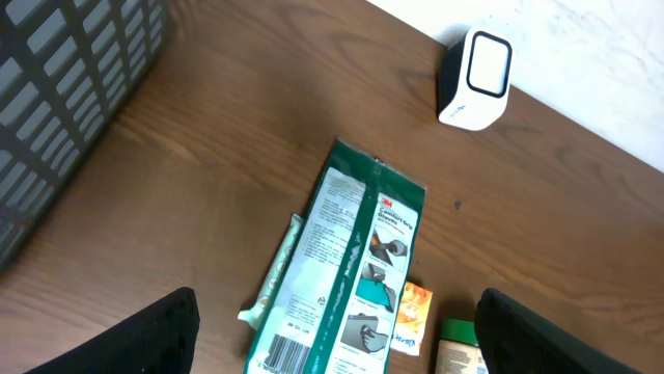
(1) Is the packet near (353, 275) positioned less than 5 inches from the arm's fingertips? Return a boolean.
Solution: False
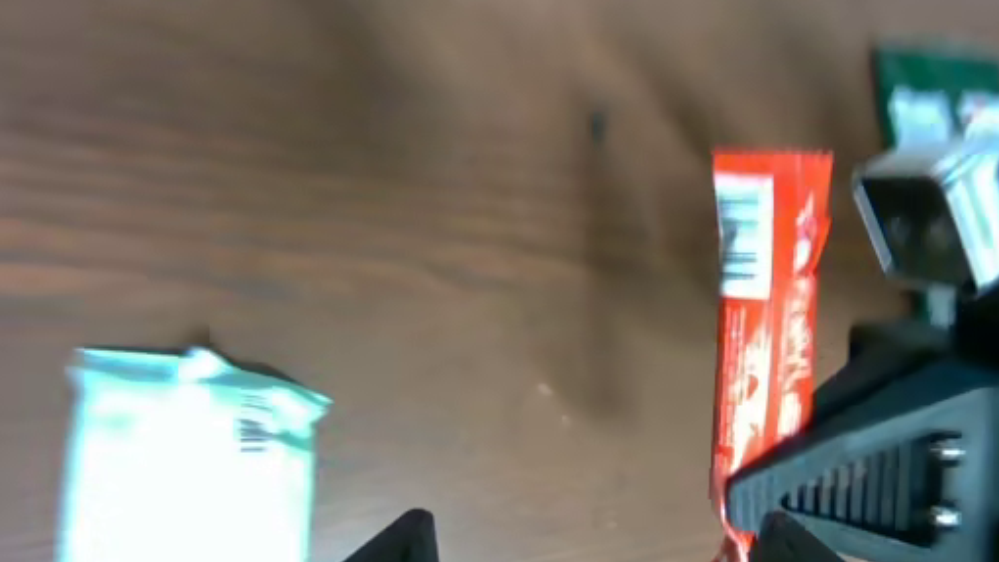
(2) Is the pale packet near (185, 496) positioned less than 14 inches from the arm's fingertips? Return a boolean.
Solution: True
